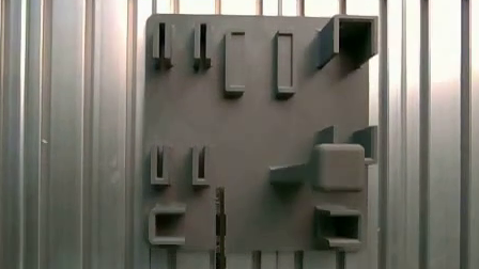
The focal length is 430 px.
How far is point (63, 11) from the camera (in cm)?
39.2
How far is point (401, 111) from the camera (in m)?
0.40
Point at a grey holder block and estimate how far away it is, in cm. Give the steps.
Location: (166, 217)
Edges: (166, 205), (166, 244)
Size in pixels = 244 − 205 = 39 px
Real size ≈ 3.3 cm
Depth = focal length × real size ÷ size in pixels = 430 × 3.3 ÷ 39 = 36.4 cm
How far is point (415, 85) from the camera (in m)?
0.40
